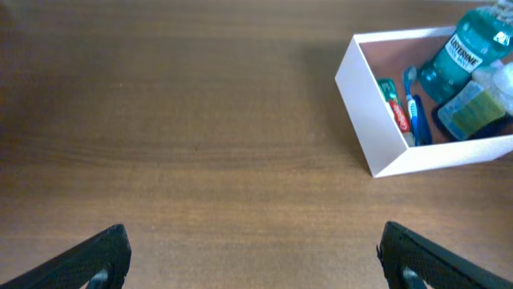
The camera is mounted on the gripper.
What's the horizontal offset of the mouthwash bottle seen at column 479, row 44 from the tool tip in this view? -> Looks like 302mm to the right.
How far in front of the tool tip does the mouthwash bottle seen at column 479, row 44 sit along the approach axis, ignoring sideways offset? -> Roughly 304mm ahead of the tips.
